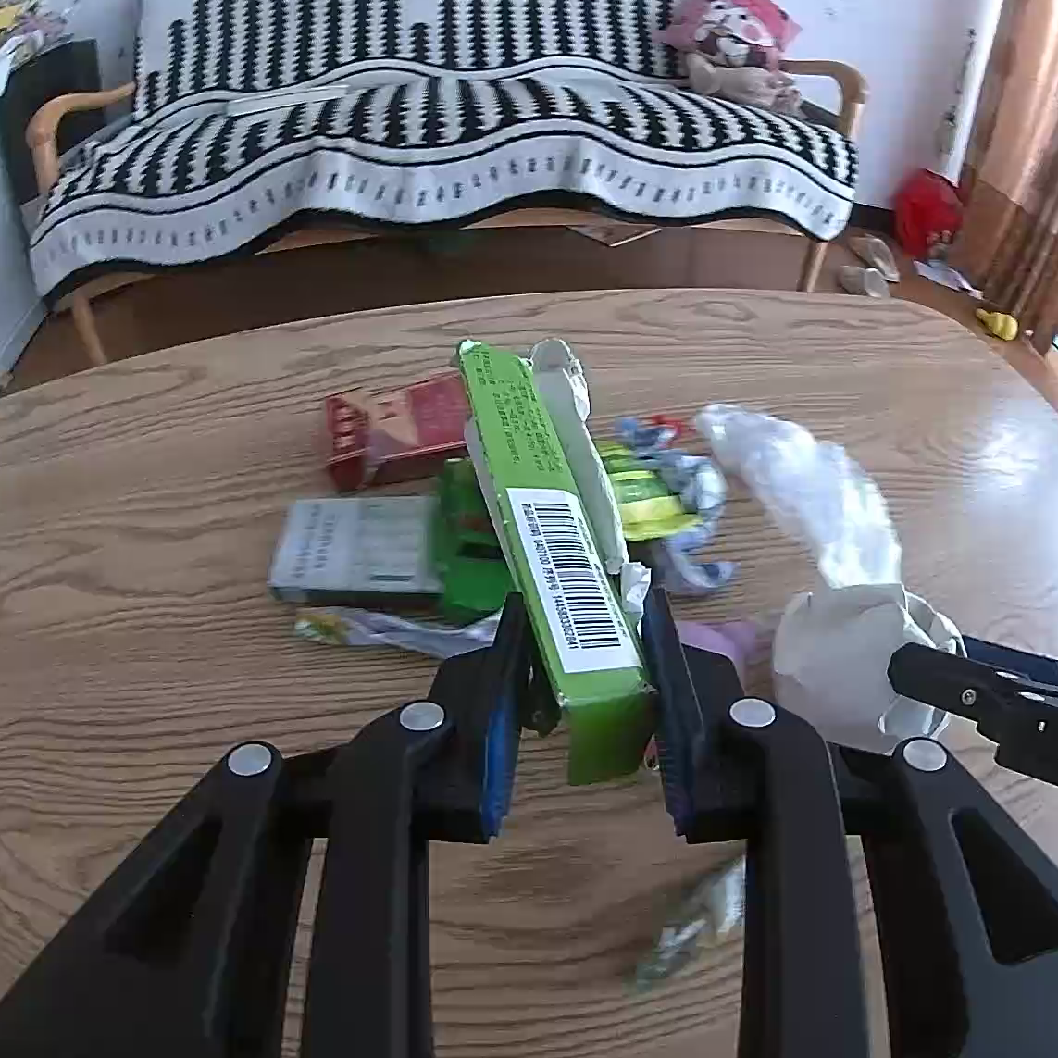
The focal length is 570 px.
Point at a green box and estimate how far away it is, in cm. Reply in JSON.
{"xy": [585, 637], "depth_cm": 9.5}
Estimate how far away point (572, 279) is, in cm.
135.4
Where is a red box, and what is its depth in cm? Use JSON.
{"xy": [400, 432], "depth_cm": 28.5}
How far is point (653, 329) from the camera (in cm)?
41.4
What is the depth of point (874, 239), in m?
1.706
